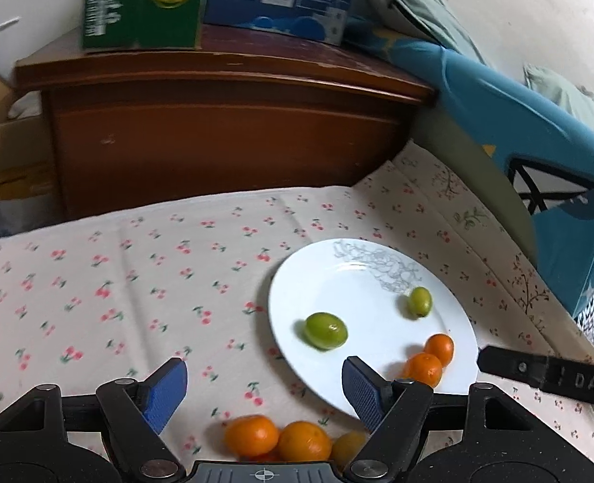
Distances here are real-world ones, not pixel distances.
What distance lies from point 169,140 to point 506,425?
1.262 feet

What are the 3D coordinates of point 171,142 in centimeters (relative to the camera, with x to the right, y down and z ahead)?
(-13.5, -11.2, 36.6)

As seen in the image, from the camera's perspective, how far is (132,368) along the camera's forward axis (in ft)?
0.737

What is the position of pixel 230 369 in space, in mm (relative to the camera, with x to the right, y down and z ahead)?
(-48, 93, 246)

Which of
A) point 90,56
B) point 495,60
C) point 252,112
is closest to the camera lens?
point 90,56

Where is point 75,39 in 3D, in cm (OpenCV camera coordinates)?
(-26.7, -26.4, 33.3)

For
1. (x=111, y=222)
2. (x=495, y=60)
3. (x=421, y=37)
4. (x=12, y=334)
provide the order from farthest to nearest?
(x=495, y=60) > (x=421, y=37) > (x=111, y=222) > (x=12, y=334)

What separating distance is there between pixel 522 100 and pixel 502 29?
779 millimetres

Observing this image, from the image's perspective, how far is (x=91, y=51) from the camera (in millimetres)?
264

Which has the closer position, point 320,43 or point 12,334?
point 12,334

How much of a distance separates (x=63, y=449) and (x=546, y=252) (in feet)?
1.291

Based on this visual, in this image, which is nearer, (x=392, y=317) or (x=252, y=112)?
(x=392, y=317)

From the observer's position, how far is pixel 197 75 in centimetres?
31.4

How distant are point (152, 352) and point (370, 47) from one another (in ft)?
1.834

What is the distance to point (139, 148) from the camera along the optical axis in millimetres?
356

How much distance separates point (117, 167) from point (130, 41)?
14.6 cm

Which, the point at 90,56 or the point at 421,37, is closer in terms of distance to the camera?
the point at 90,56

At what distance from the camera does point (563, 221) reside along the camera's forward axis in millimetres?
283

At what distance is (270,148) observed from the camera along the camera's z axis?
0.419 meters

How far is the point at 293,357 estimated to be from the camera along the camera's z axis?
25.1cm

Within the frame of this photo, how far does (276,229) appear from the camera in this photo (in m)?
0.383

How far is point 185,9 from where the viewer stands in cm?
26.8

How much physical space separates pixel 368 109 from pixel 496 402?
1.345 ft
